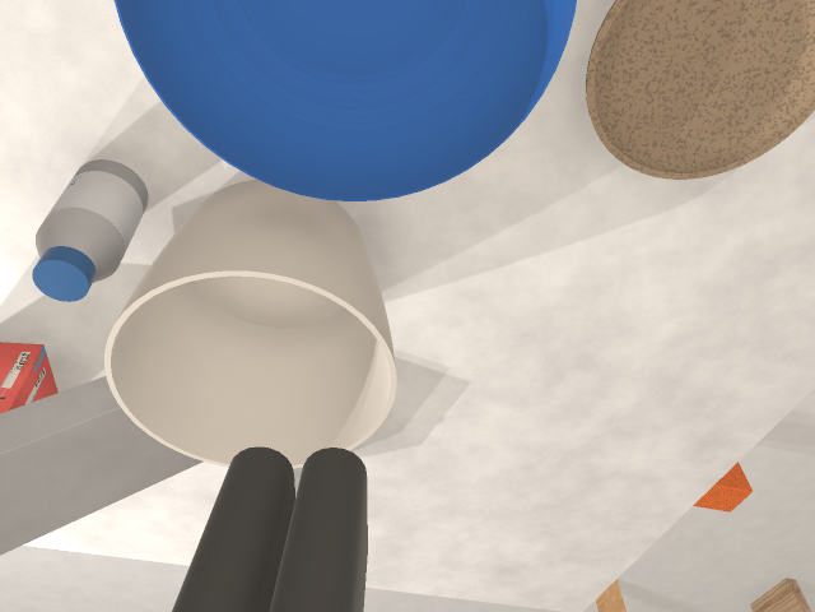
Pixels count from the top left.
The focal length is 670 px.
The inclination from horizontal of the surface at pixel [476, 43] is 39 degrees.
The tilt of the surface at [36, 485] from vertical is 55 degrees.
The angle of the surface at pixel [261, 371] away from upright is 10 degrees.
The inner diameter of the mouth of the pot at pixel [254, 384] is 16 cm.
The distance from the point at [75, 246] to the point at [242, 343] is 16 cm.
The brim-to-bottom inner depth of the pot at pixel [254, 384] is 12 cm.
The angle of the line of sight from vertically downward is 40 degrees.
